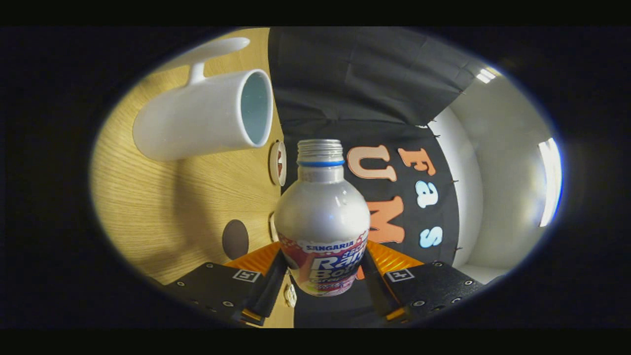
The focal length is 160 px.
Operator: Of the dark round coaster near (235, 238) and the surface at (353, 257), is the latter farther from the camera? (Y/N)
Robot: N
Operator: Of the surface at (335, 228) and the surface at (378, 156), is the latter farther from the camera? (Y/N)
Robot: Y
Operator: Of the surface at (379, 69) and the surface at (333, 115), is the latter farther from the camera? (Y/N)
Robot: Y
